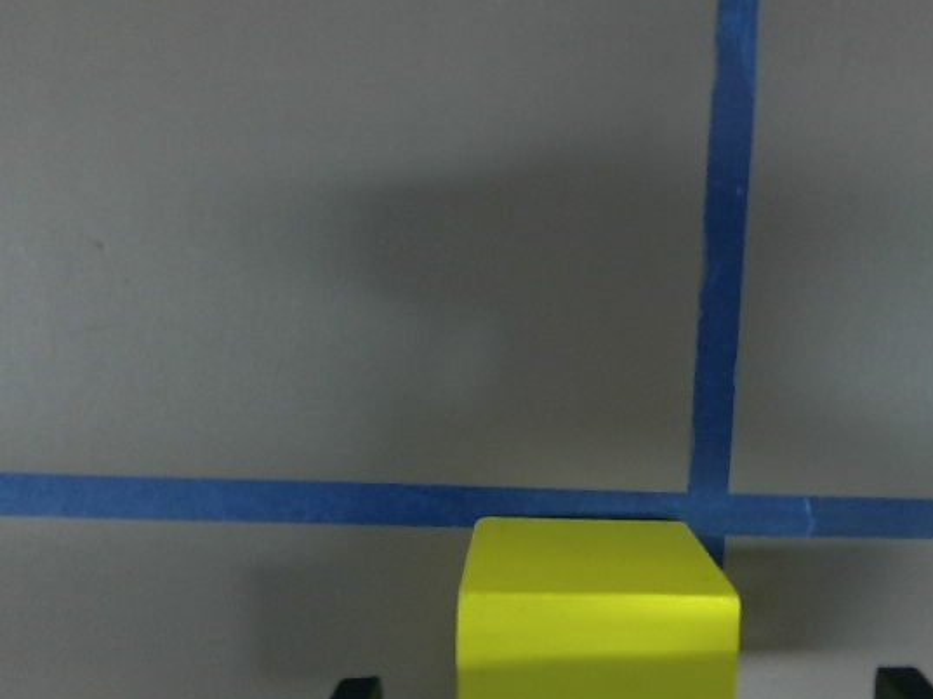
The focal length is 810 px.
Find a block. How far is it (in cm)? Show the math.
Position in the image: (600, 626)
Edges: (457, 667), (735, 667)
Size in the image = 735 - 457 = 278 px
Real size ≈ 4.9 cm
Depth = focal length * real size / size in the image = 810 * 4.9 / 278 = 14.3 cm
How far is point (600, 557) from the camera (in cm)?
16.3
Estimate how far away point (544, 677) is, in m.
0.141
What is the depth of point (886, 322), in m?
0.190
